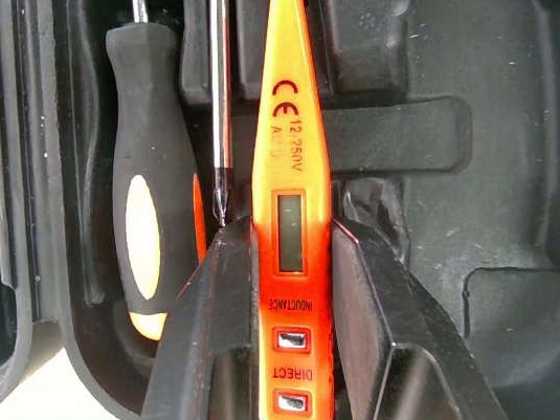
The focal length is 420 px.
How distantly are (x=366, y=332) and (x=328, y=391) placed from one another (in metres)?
0.033

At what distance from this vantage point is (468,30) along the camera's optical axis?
0.103m

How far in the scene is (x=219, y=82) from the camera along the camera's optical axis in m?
0.102

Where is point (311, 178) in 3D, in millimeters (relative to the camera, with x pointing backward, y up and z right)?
(-88, 7, 7)

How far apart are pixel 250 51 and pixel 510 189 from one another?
0.072 metres

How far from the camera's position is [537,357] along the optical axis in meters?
0.106

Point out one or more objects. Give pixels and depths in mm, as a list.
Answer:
- tester screwdriver [286,197]: 88 mm

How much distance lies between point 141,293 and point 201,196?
0.095ft

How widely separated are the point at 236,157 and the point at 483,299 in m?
0.073

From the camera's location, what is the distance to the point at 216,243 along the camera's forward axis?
0.082m

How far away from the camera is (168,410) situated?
0.052 m

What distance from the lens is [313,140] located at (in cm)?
8.9

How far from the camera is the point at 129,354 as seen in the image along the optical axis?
0.372 ft

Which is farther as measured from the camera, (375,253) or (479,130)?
(479,130)

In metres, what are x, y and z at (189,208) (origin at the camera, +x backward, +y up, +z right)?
(-0.105, 0.000, -0.023)

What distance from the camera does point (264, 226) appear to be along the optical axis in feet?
0.290

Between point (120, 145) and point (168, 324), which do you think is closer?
point (168, 324)
